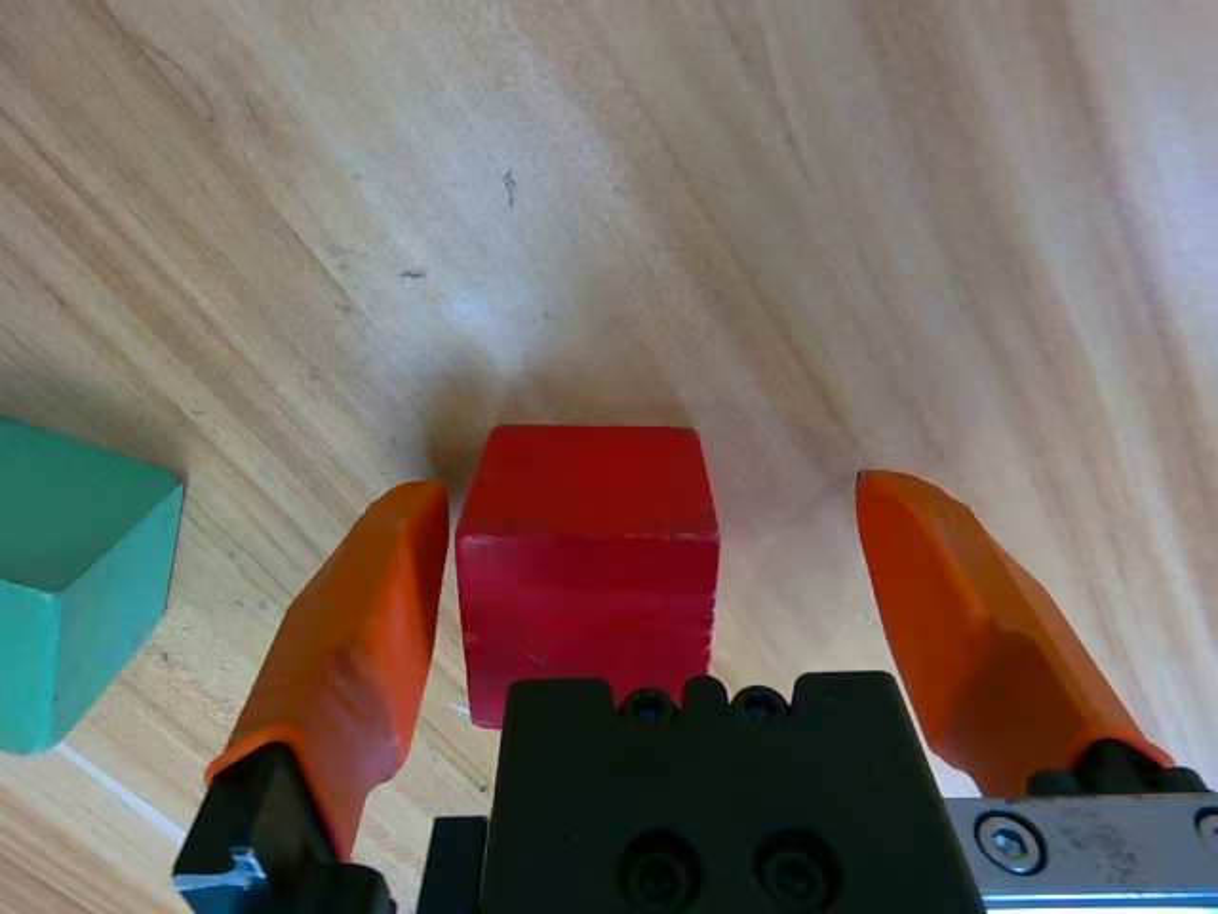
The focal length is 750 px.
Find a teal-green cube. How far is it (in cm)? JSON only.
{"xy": [75, 572], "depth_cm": 12.3}
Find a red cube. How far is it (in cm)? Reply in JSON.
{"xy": [585, 551], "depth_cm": 10.9}
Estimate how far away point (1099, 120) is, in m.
0.121
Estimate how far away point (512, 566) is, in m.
0.111
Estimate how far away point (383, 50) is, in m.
0.118
